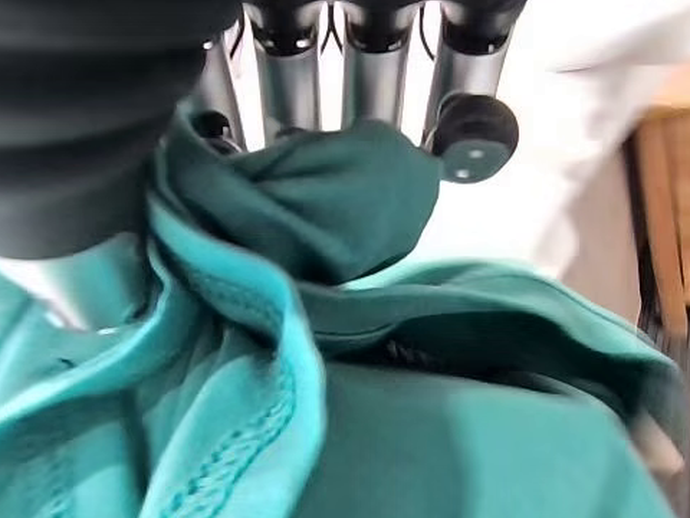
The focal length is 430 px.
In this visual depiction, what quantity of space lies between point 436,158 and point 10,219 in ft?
0.303

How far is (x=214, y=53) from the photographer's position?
109 mm

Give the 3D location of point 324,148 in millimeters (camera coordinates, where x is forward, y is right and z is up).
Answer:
(103, -5, 26)

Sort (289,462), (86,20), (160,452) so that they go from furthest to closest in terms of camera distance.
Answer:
1. (160,452)
2. (289,462)
3. (86,20)

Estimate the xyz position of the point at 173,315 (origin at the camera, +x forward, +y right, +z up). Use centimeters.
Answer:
(9.6, -3.8, -1.3)

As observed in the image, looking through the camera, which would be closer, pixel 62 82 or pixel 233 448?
pixel 62 82

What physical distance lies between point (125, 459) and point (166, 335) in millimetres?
28

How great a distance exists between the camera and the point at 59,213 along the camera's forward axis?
75 mm

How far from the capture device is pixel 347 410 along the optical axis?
4.03 inches

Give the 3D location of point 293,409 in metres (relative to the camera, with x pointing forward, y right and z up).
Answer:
(0.081, -0.010, -0.028)

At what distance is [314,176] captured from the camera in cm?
10.4

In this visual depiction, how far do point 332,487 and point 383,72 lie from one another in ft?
0.361

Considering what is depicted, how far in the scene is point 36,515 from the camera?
9.4 cm

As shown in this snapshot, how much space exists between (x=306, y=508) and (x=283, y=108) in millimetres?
109

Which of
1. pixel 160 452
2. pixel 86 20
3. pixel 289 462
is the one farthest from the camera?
pixel 160 452

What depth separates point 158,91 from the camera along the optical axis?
64 mm

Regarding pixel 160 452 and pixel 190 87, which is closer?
pixel 190 87

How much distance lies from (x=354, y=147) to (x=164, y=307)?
5.7 cm

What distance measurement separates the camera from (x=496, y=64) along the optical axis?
11.1 centimetres

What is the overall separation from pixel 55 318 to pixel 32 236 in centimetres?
2.8

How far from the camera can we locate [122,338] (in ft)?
0.341

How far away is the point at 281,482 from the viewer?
2.93 inches

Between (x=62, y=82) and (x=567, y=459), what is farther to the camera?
(x=567, y=459)
